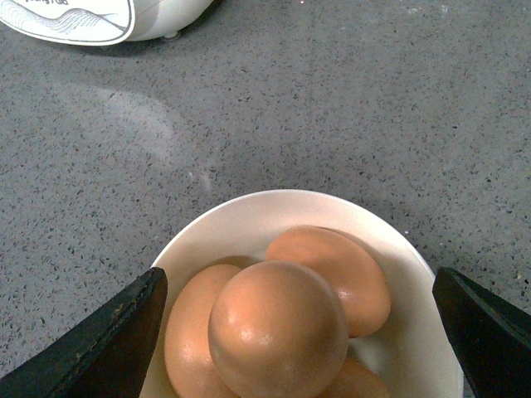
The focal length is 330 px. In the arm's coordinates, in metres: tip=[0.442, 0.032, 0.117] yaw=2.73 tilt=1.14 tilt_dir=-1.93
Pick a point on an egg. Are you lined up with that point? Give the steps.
Egg: pixel (279, 331)
Where the gripper would land if lowered straight down: (292, 277)
Gap right in the image: about -0.004 m
Gap up in the image: about -0.019 m
Image right, in the arm's axes = (cos(yaw), sin(yaw)) = (cos(2.73), sin(2.73)) = (-0.916, 0.400)
Image up, in the arm's axes = (-sin(yaw), cos(yaw)) = (-0.400, -0.916)
Move = gap right * image right + gap up * image up = -0.004 * (-0.916, 0.400) + (-0.019) * (-0.400, -0.916) = (0.011, 0.016) m
Target = tip + move = (0.442, 0.032) + (0.011, 0.016) = (0.453, 0.048) m
Length of the move = sqrt(0.011^2 + 0.016^2) = 0.019 m
Lined up (within 0.02 m)? 0.019 < 0.02, so yes
